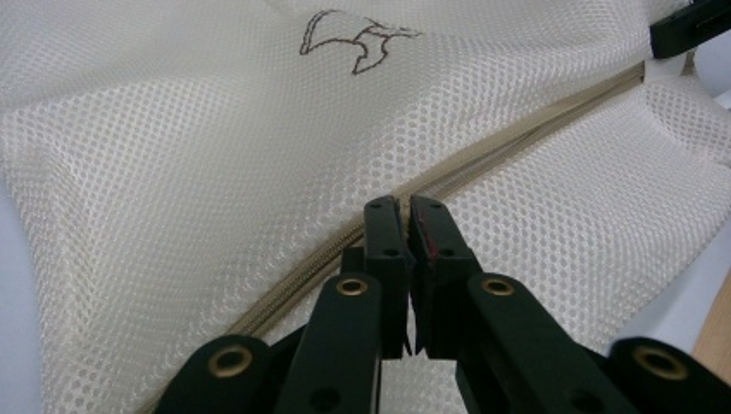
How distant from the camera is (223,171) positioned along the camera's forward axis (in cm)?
19.6

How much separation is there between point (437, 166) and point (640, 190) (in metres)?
0.128

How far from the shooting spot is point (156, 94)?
0.204 m

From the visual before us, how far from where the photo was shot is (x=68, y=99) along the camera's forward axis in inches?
7.39

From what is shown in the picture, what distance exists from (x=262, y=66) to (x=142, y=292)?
0.146 metres

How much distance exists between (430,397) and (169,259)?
0.129 metres

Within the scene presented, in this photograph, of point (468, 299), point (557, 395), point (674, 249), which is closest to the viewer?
point (557, 395)

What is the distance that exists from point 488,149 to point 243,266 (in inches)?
4.86

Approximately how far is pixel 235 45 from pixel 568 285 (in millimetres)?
231

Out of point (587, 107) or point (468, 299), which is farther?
point (587, 107)

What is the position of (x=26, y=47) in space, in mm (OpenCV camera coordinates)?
(-196, -93, 216)

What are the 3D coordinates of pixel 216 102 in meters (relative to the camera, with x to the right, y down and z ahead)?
(-0.086, -0.060, 0.215)

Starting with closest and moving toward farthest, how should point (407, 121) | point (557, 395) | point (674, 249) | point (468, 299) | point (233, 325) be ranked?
point (557, 395) < point (468, 299) < point (233, 325) < point (407, 121) < point (674, 249)

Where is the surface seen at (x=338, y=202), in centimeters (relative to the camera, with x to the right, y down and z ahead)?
(-0.8, -0.1, 11.7)

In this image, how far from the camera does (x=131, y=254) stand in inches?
6.79

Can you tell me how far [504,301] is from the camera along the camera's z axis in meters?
0.066

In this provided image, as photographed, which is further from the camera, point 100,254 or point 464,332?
point 100,254

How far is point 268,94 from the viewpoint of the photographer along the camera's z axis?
0.723 ft

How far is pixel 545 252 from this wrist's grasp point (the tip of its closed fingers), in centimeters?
8.4

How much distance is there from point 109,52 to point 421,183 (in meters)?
0.207

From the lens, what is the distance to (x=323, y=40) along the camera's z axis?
0.223 meters

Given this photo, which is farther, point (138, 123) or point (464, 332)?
point (138, 123)

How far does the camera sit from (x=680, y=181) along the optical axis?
0.215 meters

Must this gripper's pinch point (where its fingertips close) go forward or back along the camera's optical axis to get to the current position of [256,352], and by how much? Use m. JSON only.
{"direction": "back", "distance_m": 0.052}

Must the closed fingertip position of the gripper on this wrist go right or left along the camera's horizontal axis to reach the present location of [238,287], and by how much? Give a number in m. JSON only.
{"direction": "left", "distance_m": 0.046}

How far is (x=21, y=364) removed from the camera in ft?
0.471

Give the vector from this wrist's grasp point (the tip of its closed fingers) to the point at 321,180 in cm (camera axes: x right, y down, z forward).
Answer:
(-2.4, -1.6, 1.0)
